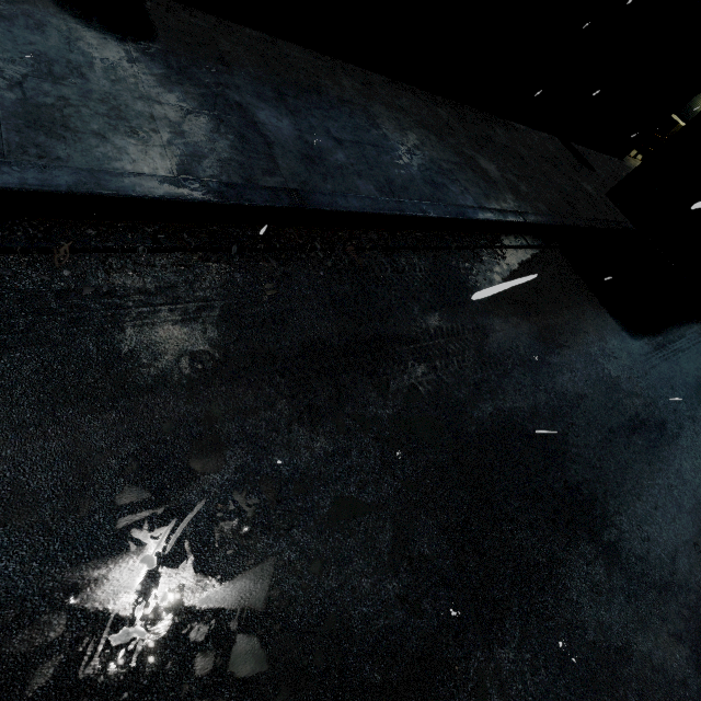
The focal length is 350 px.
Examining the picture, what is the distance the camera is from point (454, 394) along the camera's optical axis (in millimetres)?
4008

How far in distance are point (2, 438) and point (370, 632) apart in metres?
2.71

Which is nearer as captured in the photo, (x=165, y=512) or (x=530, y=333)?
(x=165, y=512)

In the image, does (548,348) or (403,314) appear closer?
(403,314)

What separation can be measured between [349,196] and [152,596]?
4485 millimetres

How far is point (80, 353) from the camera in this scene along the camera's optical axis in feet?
8.45

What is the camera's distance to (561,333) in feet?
19.0

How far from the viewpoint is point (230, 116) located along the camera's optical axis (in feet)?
14.6

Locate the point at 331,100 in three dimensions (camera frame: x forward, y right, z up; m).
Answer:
(5.95, -0.33, 4.25)

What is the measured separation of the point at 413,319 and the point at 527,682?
3.46 m

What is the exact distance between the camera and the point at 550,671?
2865mm

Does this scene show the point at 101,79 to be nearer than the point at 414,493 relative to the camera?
No

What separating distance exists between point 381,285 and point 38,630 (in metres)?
4.02

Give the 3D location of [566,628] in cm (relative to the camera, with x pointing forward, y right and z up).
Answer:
(313, 193, -248)

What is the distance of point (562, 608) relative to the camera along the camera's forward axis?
3.21m

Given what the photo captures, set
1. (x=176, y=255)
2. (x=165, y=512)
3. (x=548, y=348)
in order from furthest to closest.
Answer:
(x=548, y=348) > (x=176, y=255) > (x=165, y=512)

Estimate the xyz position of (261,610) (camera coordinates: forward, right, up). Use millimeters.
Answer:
(2266, -577, -1682)

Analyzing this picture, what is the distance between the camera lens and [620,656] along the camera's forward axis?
3.21 meters

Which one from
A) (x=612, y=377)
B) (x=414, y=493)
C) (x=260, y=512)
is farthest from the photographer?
(x=612, y=377)

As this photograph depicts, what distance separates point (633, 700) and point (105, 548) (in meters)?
4.45

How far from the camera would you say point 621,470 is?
4.63 m

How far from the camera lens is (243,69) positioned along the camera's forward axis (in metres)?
5.20

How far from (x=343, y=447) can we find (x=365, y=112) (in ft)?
19.9
